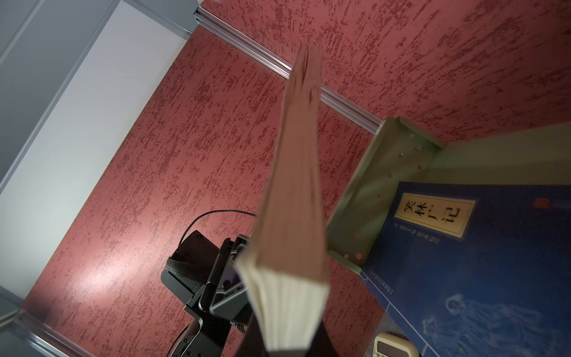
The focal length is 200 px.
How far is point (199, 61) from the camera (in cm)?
65.9
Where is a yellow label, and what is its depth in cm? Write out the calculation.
Position in the image: (441, 213)
Edges: (428, 227), (439, 197)
Apparent size = sqrt((439 - 428)^2 + (227 - 197)^2) = 32 px
Real size ≈ 3.0 cm
Depth = focal length * real size / apparent size = 200 * 3.0 / 32 = 18.8 cm
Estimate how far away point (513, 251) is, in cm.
12.2
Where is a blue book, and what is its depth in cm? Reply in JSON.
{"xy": [467, 272], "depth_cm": 14.2}
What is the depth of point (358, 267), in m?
0.263
